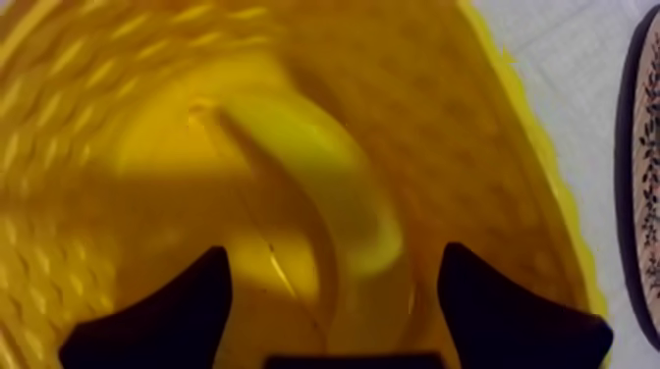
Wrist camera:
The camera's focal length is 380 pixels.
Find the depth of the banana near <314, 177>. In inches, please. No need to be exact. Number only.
7

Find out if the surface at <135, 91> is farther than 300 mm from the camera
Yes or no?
No.

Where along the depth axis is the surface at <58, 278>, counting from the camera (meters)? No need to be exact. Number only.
0.13

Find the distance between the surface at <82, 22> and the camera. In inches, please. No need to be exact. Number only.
4

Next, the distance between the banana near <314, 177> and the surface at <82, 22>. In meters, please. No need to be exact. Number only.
0.12

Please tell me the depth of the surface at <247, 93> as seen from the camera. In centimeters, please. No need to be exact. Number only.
19

